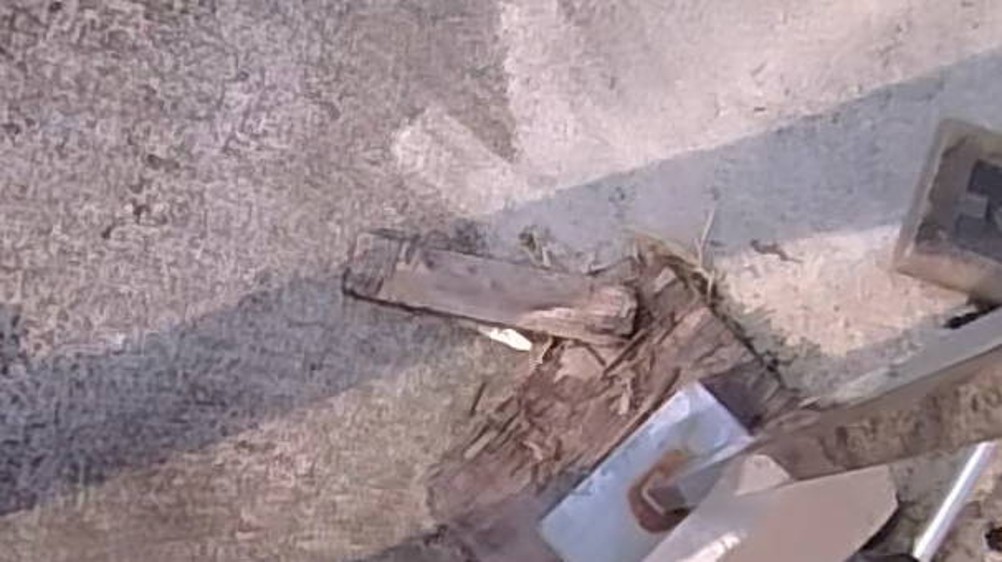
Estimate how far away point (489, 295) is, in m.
0.924
